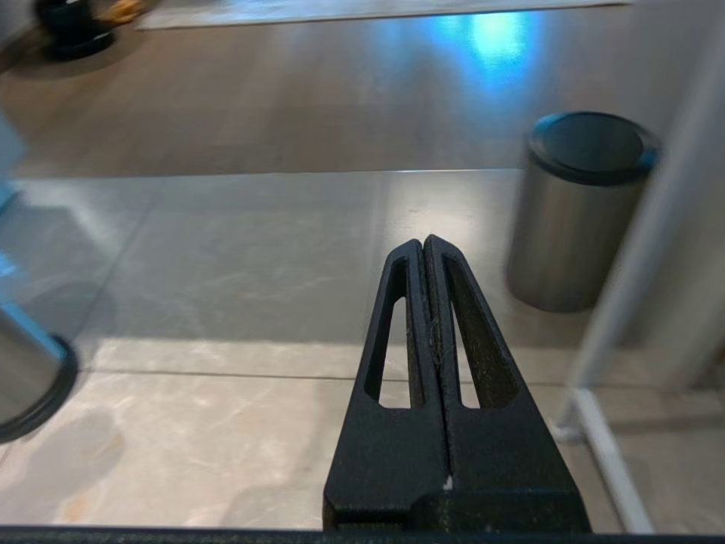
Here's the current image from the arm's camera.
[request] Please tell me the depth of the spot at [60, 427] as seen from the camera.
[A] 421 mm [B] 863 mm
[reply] [B] 863 mm
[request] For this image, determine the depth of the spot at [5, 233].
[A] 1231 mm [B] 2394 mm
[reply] [A] 1231 mm
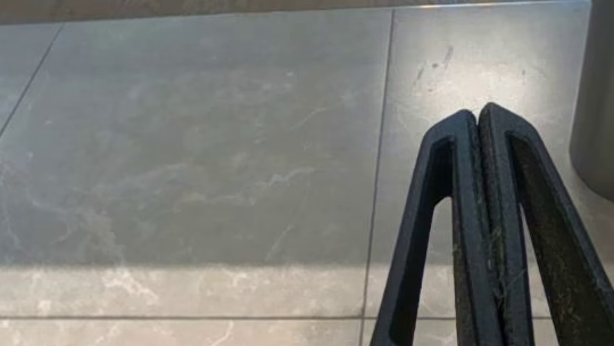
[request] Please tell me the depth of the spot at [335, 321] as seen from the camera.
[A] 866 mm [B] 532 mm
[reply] [A] 866 mm
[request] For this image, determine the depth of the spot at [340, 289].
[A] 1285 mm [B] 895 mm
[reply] [B] 895 mm
